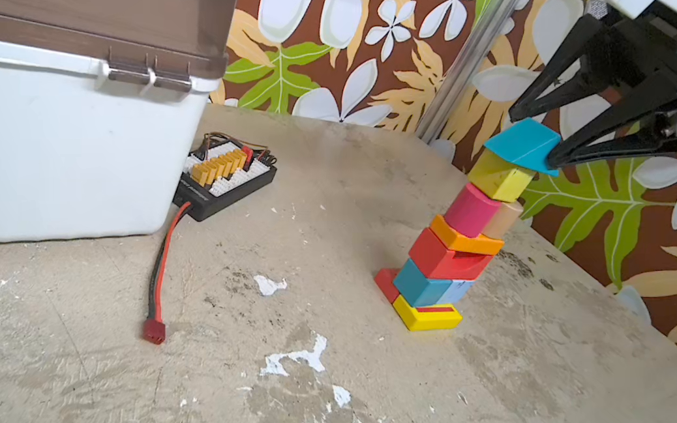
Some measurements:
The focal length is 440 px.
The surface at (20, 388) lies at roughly 20 cm from the camera.
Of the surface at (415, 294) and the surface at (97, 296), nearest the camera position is the surface at (97, 296).
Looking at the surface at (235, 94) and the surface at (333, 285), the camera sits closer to the surface at (333, 285).
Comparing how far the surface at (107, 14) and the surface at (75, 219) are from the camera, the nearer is the surface at (107, 14).
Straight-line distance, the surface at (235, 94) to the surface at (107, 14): 46 cm.
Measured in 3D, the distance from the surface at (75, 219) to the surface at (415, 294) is 28 cm.
